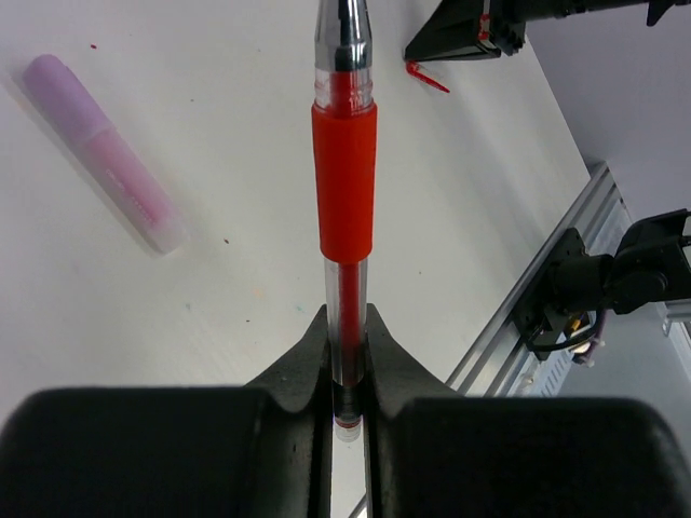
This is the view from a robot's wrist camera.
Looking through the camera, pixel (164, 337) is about 0.244m away.
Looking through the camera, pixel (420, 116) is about 0.421m away.
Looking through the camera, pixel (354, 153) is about 0.067m away.
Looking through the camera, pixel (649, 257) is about 0.400m away.
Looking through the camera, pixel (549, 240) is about 0.537m away.
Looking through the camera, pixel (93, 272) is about 0.228m away.
